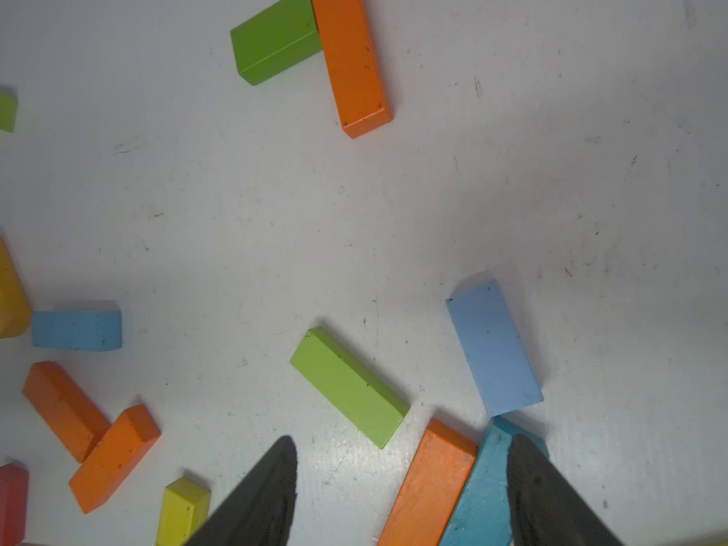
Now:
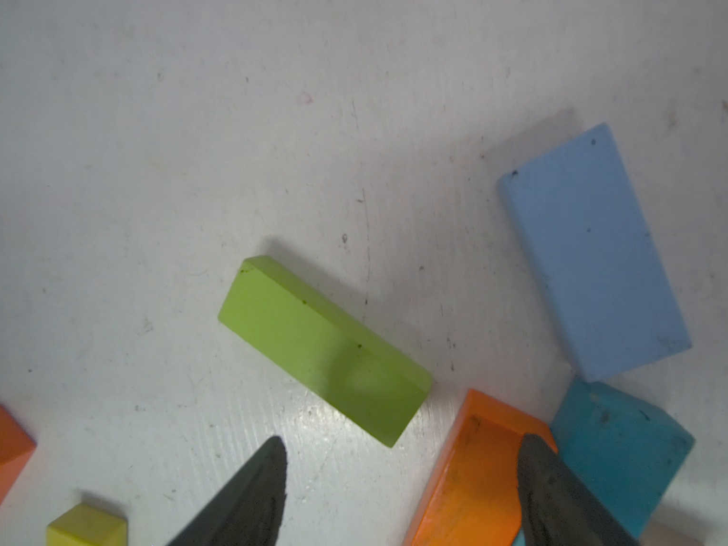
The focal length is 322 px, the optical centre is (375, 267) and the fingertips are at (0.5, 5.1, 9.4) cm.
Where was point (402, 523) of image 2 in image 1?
[387, 505]
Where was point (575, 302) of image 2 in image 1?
[481, 369]
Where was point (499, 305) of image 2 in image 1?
[449, 368]
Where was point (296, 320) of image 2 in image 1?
[334, 367]
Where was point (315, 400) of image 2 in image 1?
[340, 417]
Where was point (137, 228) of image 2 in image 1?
[247, 303]
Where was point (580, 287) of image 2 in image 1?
[484, 362]
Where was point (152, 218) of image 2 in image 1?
[256, 298]
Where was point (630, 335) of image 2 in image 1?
[510, 390]
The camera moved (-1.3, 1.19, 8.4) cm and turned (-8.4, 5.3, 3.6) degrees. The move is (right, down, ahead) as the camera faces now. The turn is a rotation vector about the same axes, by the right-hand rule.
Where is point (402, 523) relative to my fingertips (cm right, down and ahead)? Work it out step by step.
Match in image 1: (387, 505)
Lens distortion: small
Corrected for the turn = (387, 505) rotated by (8.4, -5.3, -3.6) degrees = (370, 438)
Disparity in y = 438 - 523 = -85 px
Pixels from centre = 438 - 267 = 171 px
Depth = (focal length * move down - pixels from centre * move ahead) / disparity = (322 * 1.19 - 171 * 8.4) / (-85) = (383.18 - 1436.4) / (-85) = -1053.22 / (-85) = 12.4 cm
Right of the camera: about 1.0 cm
Down from the camera: about 9.2 cm
Offset = (right, down, depth) - fingertips = (1.0, 9.2, 12.4) - (0.5, 5.1, 9.4) = (0.5, 4.1, 3.0) cm
Would the fingertips close on that exact spot? no
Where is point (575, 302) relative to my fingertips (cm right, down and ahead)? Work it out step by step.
Match in image 1: (481, 369)
Lens distortion: small
Corrected for the turn = (481, 369) rotated by (8.4, -5.3, -3.6) degrees = (450, 312)
Disparity in x = 450 - 575 = -125 px
Pixels from centre = 450 - 375 = 75 px
Depth = (focal length * move right - pixels from centre * move ahead) / disparity = (322 * (-1.3) - 75 * 8.4) / (-125) = (-418.6 - 630) / (-125) = -1048.6 / (-125) = 8.4 cm
Right of the camera = (x - centre x) * depth / focal length = (575 - 375) * 8.4 / 322 = 5.2 cm
Down from the camera = (y - centre y) * depth / focal length = (302 - 267) * 8.4 / 322 = 0.9 cm
Offset = (right, down, depth) - fingertips = (5.2, 0.9, 8.4) - (0.5, 5.1, 9.4) = (4.7, -4.2, -1.0) cm
Would the fingertips close on that exact spot? no
